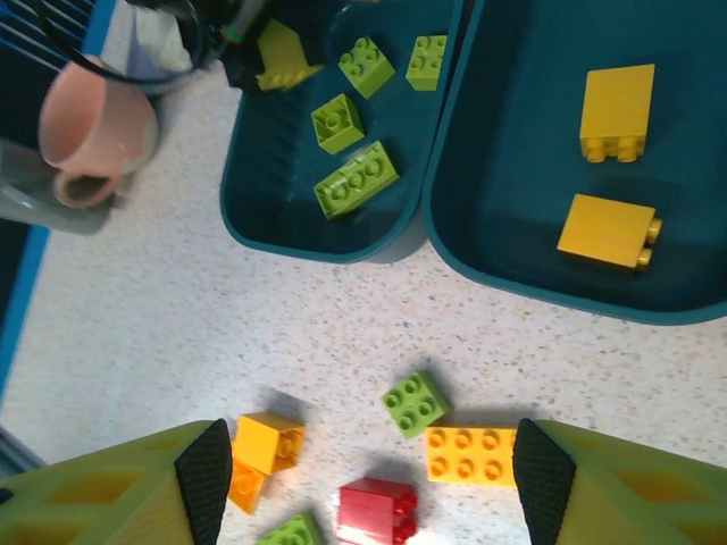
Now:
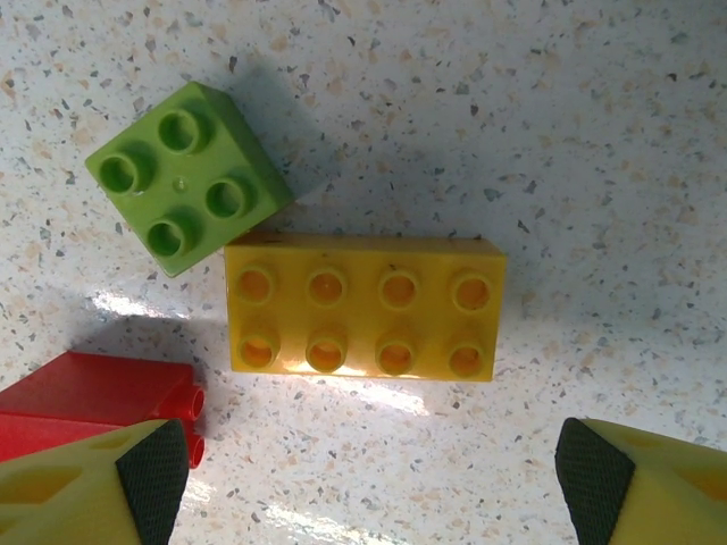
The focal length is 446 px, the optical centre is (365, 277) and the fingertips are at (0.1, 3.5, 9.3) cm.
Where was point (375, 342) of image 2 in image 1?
[483, 467]
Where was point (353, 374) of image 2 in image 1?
[476, 481]
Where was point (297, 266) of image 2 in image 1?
[451, 434]
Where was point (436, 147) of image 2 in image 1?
[507, 386]
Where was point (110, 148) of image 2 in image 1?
[389, 393]
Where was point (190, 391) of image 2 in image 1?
[410, 495]
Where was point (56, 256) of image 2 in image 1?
[364, 434]
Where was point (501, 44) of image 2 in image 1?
[526, 346]
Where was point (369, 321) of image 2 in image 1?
[480, 457]
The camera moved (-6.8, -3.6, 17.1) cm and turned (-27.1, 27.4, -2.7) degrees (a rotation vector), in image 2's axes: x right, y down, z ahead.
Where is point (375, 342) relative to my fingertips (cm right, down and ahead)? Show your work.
In image 1: (483, 467)
Lens distortion: small
Corrected for the turn = (483, 467) rotated by (27.1, -27.4, 2.7) degrees = (257, 241)
Disparity in x = 257 − 375 = -118 px
Pixels from centre = 257 − 365 = -108 px
Depth = (focal length × move right − pixels from centre × move ahead) ÷ disparity = (446 × (-6.8) − (-108) × 17.1) ÷ (-118) = (-3032.8 − (-1846.8)) ÷ (-118) = -1186 ÷ (-118) = 10.1 cm
Right of the camera = (x − centre x) × depth ÷ focal length = (375 − 365) × 10.1 ÷ 446 = 0.2 cm
Down from the camera = (y − centre y) × depth ÷ focal length = (342 − 277) × 10.1 ÷ 446 = 1.5 cm
From the fingertips = (right, down, depth) − fingertips = (0.2, 1.5, 10.1) − (0.1, 3.5, 9.3) = (0.1, -2.0, 0.8) cm
Would the fingertips close on that exact spot? no
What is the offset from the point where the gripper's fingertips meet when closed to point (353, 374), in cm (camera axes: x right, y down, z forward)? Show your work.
In image 1: (476, 481)
Lens distortion: small
Corrected for the turn = (476, 481) rotated by (27.1, -27.4, 2.7) degrees = (250, 254)
Disparity in y = 254 − 374 = -120 px
Pixels from centre = 254 − 277 = -23 px
Depth = (focal length × move down − pixels from centre × move ahead) ÷ disparity = (446 × (-3.6) − (-23) × 17.1) ÷ (-120) = (-1605.6 − (-393.3)) ÷ (-120) = -1212.3 ÷ (-120) = 10.1 cm
Right of the camera = (x − centre x) × depth ÷ focal length = (353 − 365) × 10.1 ÷ 446 = -0.3 cm
Down from the camera = (y − centre y) × depth ÷ focal length = (374 − 277) × 10.1 ÷ 446 = 2.2 cm
From the fingertips = (right, down, depth) − fingertips = (-0.3, 2.2, 10.1) − (0.1, 3.5, 9.3) = (-0.4, -1.3, 0.8) cm
Would the fingertips close on that exact spot? maybe
